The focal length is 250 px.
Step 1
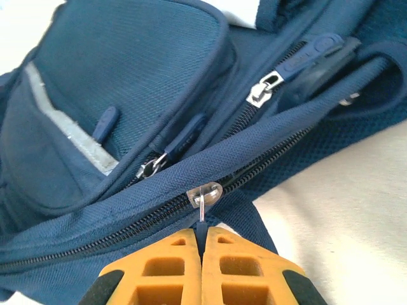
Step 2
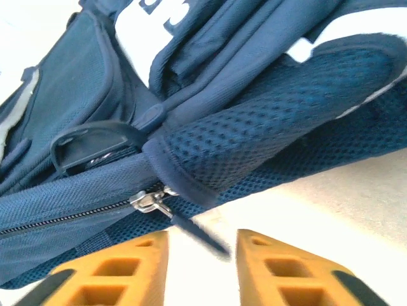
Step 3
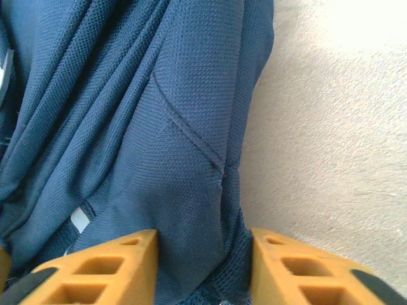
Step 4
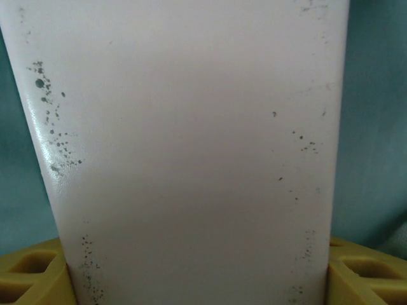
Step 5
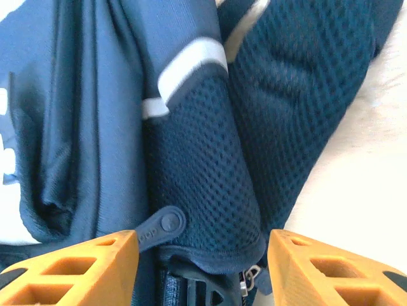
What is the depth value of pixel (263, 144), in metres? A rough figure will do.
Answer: 0.12 meters
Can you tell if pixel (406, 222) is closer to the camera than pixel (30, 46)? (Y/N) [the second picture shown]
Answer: Y
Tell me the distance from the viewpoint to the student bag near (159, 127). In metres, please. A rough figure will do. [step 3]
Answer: 0.08 meters
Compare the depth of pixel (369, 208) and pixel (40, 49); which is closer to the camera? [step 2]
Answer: pixel (369, 208)
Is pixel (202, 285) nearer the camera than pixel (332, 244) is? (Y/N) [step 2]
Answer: N
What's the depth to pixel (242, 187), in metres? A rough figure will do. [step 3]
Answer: 0.13 meters
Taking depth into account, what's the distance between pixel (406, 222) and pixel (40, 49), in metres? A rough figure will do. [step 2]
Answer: 0.55 meters
